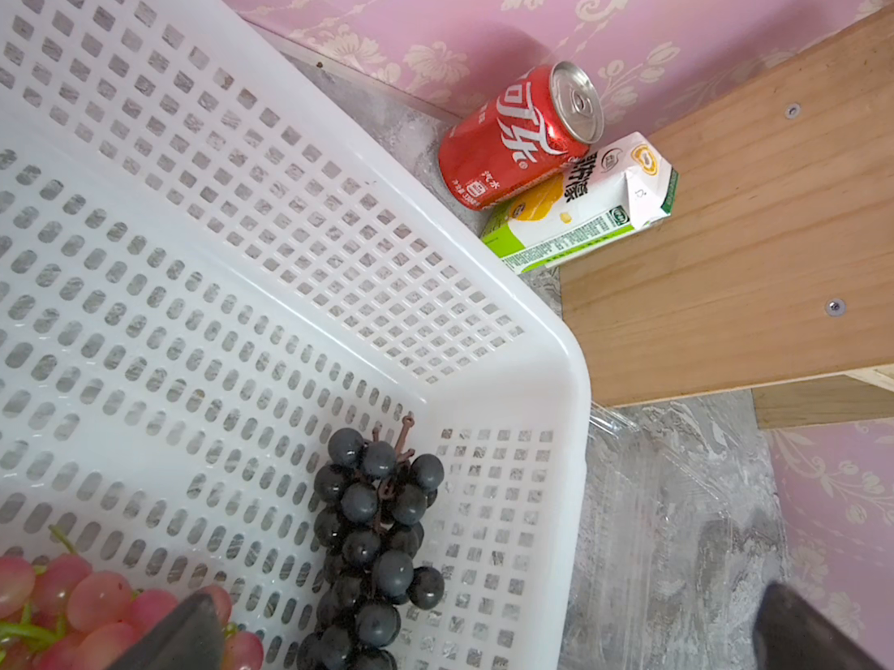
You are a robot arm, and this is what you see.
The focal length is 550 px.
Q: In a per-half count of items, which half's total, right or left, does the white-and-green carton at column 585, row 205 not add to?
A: left
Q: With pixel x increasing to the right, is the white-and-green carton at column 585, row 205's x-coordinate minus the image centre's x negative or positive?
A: positive
